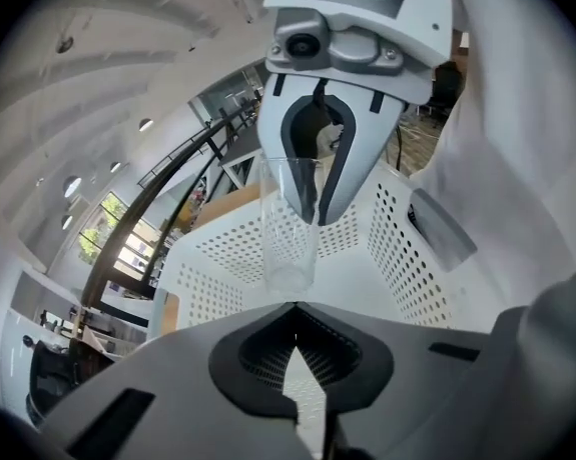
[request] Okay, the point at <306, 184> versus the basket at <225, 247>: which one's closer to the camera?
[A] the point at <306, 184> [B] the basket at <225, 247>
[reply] [A]
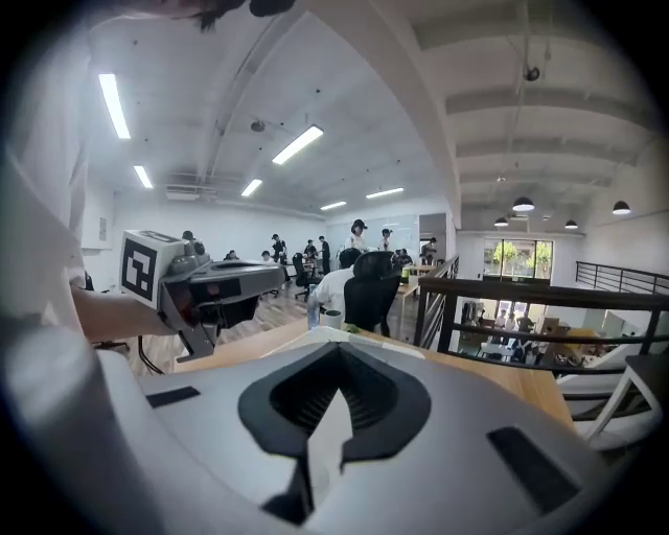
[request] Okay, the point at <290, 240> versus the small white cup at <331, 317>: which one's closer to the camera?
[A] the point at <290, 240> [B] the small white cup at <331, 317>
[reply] [B]
